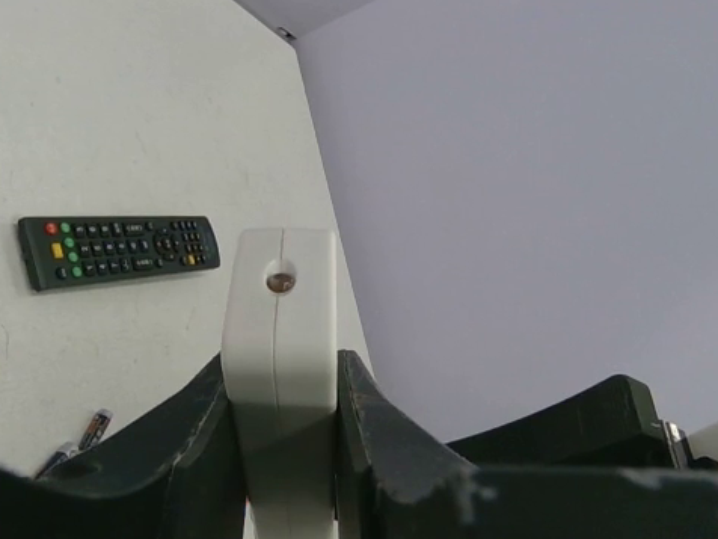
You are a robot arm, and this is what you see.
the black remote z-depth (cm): 38
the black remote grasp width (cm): 4
